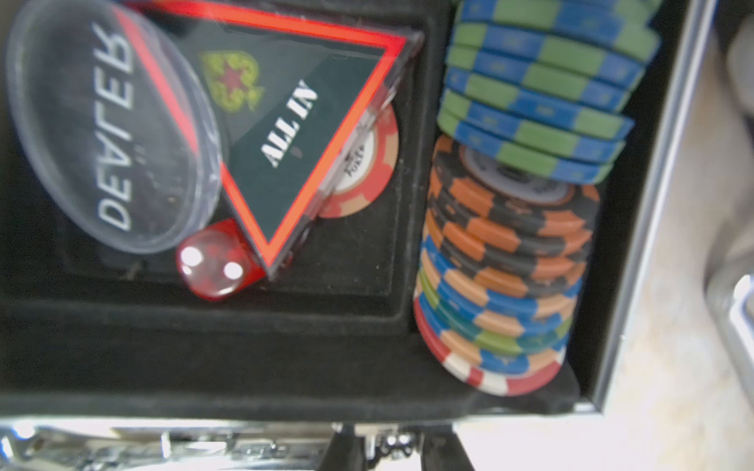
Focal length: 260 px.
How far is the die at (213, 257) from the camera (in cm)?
7.2
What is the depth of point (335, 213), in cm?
8.5
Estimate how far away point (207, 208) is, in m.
0.076
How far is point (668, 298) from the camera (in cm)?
9.6
